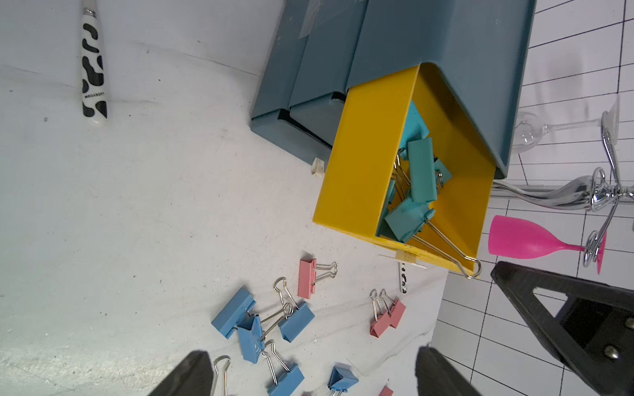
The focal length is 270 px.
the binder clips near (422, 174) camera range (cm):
22
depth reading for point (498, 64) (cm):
24
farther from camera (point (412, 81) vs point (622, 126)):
point (622, 126)
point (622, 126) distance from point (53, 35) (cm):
82
